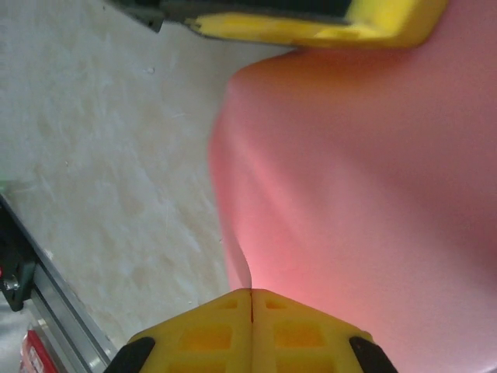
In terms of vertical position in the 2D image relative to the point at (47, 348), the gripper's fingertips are further up.
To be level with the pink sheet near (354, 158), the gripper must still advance 1.2 in.
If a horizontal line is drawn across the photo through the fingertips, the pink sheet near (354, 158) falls above it.
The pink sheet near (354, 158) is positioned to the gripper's right.
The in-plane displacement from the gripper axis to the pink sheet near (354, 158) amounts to 1.4 in right and 1.4 in up.
